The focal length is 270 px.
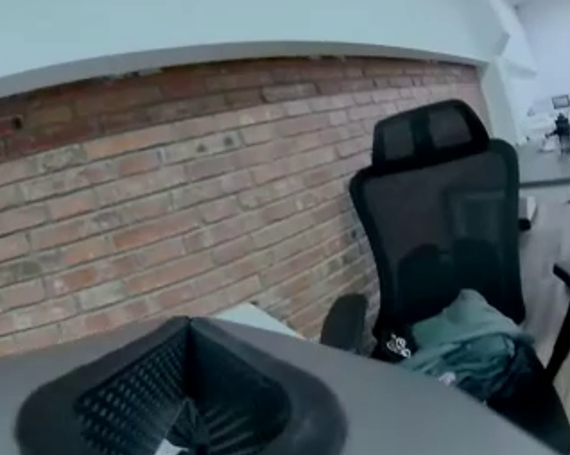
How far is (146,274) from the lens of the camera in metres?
0.59

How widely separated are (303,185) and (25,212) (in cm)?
77.0

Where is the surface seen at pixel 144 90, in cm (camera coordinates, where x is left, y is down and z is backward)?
(33.9, -34.5, -55.5)

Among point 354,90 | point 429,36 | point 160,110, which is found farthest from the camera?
point 429,36

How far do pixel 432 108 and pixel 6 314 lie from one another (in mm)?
1272

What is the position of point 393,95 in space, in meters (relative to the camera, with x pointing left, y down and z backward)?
(-0.518, -0.564, -1.163)

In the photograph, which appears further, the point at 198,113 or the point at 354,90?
the point at 354,90

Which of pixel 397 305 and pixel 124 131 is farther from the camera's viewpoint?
pixel 397 305

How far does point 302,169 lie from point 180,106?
0.42m

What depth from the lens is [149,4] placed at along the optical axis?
42.5 cm

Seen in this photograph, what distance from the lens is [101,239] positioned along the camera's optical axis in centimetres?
52.7

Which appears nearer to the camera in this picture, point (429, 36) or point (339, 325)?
point (339, 325)

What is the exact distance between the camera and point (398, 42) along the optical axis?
0.99 meters

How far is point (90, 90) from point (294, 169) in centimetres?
62.4

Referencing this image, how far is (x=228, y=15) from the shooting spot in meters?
0.54

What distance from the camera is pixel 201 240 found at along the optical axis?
0.67 metres

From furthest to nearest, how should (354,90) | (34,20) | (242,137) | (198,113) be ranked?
(354,90) > (242,137) > (198,113) > (34,20)

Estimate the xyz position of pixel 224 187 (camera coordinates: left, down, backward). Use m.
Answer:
(0.156, -0.106, -0.703)

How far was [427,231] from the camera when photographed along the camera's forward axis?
83.2 centimetres

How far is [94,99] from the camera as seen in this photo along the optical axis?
0.48 metres

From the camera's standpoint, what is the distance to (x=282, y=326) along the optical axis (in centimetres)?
62.2

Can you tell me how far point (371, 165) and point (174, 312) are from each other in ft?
2.34

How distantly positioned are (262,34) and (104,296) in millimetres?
777
